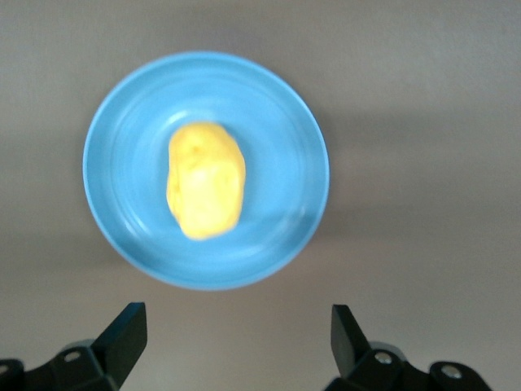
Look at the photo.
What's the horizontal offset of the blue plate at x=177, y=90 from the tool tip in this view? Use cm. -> 5.5 cm left
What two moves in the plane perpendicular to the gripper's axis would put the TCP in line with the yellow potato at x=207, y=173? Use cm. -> 2.8 cm left and 6.9 cm up
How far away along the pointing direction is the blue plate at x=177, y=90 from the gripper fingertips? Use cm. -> 9.9 cm
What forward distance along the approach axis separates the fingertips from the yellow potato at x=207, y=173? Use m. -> 0.070 m
